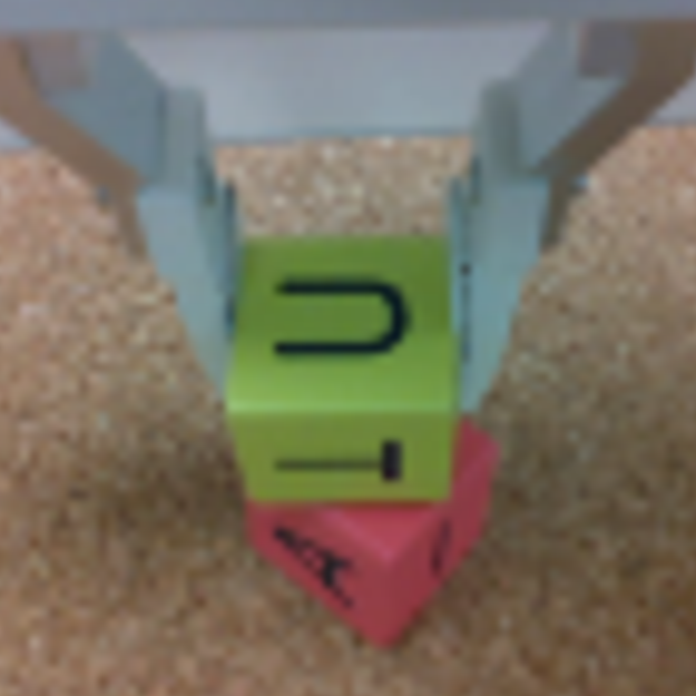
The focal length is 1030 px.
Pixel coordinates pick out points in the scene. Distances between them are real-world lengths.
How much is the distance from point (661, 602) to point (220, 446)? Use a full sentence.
Measured in 3D, the distance from point (661, 602) to point (220, 446) is 100 millimetres.

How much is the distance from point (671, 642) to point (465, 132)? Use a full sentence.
Measured in 3D, the distance from point (671, 642) to point (465, 132) is 160 millimetres.

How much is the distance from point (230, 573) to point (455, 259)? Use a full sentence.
Measured in 3D, the distance from point (230, 573) to point (455, 259) is 85 millimetres.

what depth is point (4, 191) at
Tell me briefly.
Point (4, 191) sits 287 millimetres from the camera.

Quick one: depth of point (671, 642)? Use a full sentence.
The distance from the camera to point (671, 642) comes out to 201 millimetres.

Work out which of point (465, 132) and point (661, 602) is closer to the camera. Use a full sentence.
Between point (465, 132) and point (661, 602), the one closer to the camera is point (661, 602).

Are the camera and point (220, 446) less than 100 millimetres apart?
Nope.

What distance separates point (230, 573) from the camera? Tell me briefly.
The photo places point (230, 573) at a depth of 211 millimetres.

